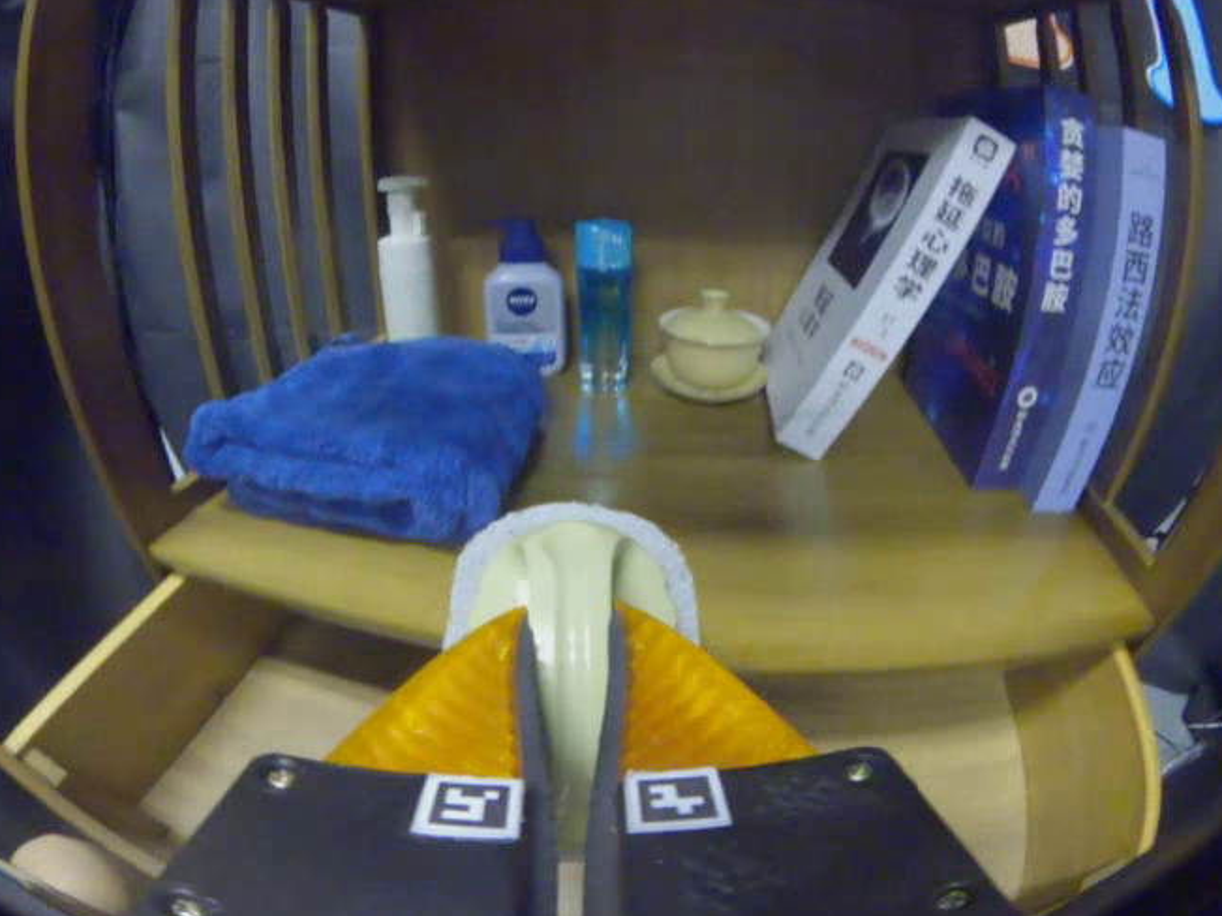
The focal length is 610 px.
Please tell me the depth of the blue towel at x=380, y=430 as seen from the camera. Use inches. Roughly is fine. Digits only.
11

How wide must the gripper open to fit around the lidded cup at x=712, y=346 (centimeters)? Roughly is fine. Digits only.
7

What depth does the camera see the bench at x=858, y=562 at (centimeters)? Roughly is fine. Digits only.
27

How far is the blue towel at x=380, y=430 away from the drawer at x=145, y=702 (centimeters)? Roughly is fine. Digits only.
24

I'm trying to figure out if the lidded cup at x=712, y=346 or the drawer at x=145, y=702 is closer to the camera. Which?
drawer

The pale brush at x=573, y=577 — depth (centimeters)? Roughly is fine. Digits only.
14

